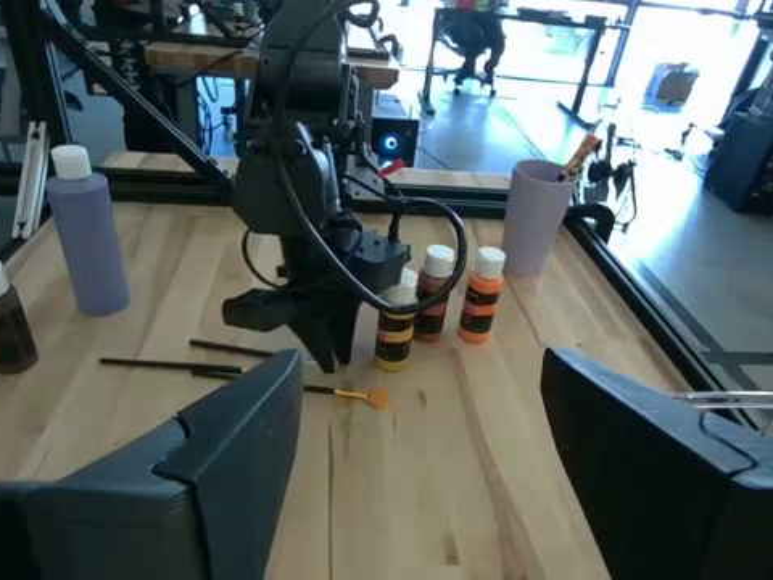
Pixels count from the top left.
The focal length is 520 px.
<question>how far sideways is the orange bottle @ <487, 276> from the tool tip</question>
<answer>8.7 cm right.</answer>
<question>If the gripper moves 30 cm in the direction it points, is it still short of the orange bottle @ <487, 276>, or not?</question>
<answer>Yes.</answer>
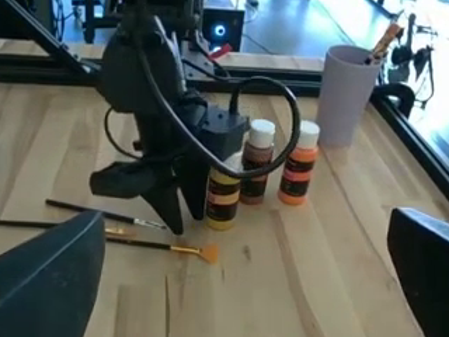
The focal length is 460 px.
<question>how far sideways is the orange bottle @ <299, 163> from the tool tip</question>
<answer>8.4 cm right.</answer>
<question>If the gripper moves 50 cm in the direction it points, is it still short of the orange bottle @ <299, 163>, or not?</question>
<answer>No.</answer>
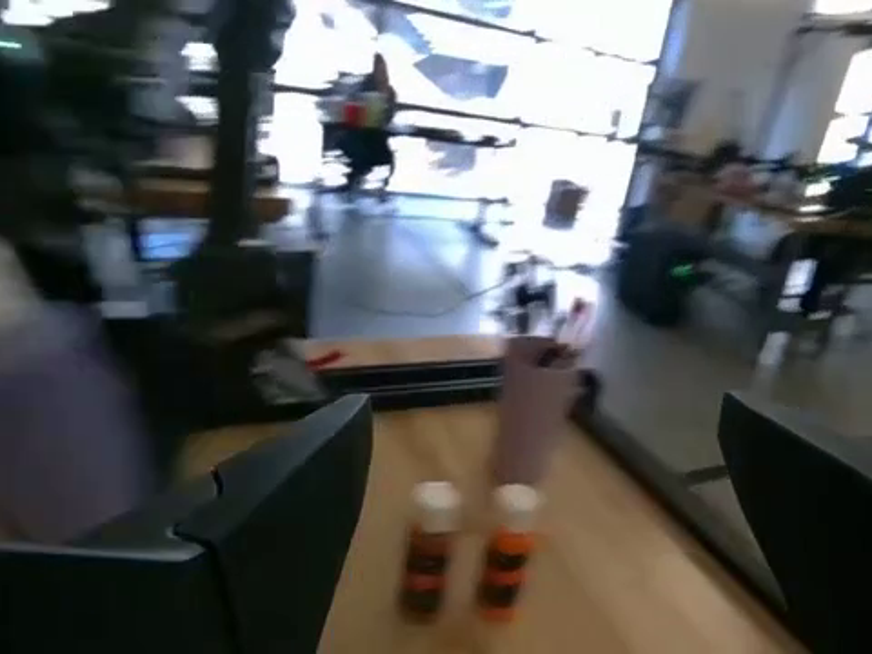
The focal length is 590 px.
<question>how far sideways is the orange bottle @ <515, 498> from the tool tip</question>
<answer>0.5 cm left.</answer>
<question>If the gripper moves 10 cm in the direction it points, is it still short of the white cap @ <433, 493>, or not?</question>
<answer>Yes.</answer>
